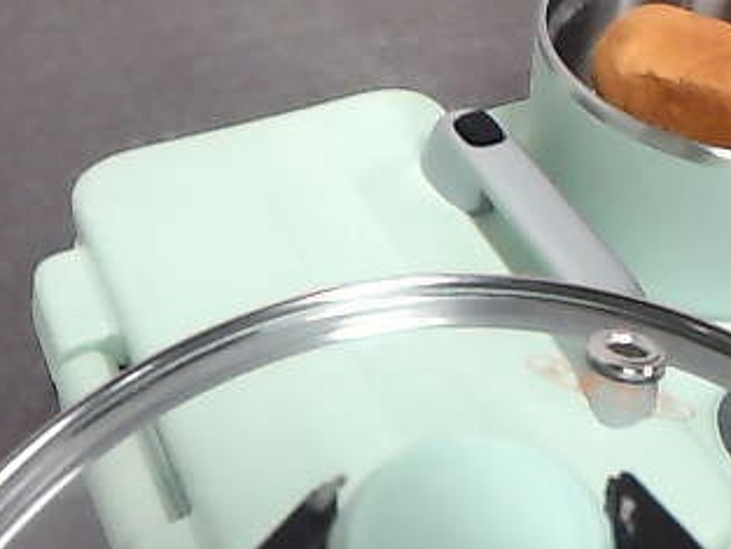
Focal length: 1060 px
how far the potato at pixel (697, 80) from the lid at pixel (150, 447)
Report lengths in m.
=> 0.304 meters.
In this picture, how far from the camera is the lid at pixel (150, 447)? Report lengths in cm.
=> 18.4 centimeters.
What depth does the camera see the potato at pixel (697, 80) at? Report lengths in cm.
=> 41.3 centimeters.
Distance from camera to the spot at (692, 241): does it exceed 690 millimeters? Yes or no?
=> No.
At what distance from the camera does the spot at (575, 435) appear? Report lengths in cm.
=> 18.5 centimeters.
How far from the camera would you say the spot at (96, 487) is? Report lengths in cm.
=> 17.7 centimeters.
